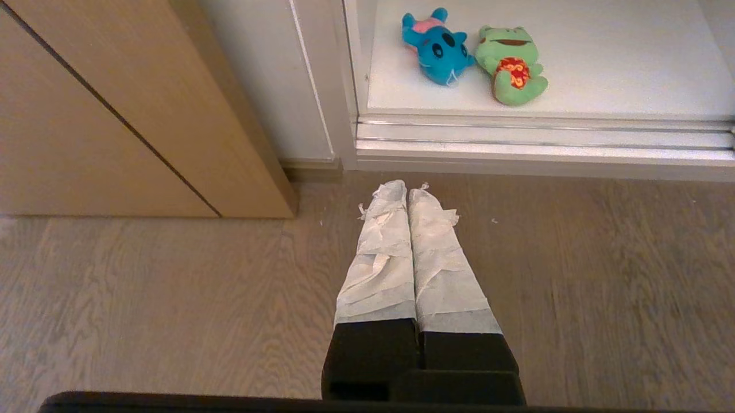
Question: Of the two sideways gaps around the frog, is the gap to the left border the smaller one?
Answer: no

Question: Moving the frog the least distance sideways to touch a side border, which border, left or right, would it touch?
Answer: right

